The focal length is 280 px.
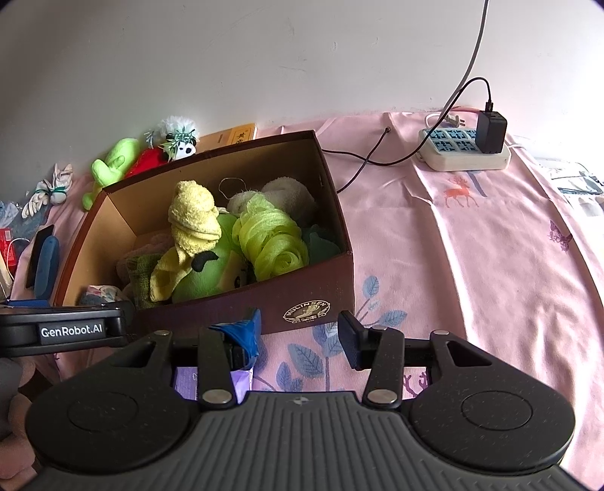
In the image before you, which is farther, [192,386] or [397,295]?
[397,295]

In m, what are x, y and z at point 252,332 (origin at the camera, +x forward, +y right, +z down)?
(0.103, -0.018, 0.033)

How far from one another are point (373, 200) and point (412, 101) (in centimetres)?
32.9

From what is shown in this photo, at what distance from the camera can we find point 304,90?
1.708 feet

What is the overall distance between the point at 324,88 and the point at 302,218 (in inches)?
14.27

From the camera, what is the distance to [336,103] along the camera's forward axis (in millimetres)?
545

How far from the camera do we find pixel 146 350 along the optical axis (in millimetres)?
75

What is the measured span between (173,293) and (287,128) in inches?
17.32

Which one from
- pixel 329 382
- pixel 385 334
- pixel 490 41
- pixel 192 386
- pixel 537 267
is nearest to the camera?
pixel 385 334

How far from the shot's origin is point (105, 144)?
0.56 metres

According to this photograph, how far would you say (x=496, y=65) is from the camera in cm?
43.4

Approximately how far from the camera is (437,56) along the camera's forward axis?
447 millimetres

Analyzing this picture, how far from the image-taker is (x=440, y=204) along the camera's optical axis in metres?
0.36

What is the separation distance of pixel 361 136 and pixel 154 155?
41.5 cm

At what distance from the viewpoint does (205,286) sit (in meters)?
0.24

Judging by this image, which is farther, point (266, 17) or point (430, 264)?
point (266, 17)

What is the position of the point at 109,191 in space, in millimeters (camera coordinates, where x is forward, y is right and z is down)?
(344, -284, -80)

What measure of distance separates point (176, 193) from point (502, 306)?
36.8 centimetres

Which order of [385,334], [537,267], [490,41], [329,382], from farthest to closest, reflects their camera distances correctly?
[490,41]
[537,267]
[329,382]
[385,334]

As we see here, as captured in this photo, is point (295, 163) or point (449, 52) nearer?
point (295, 163)

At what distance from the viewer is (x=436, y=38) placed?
41.4 cm

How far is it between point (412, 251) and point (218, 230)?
8.92 inches

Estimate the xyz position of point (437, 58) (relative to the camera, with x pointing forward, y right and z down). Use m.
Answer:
(0.450, 0.291, -0.397)
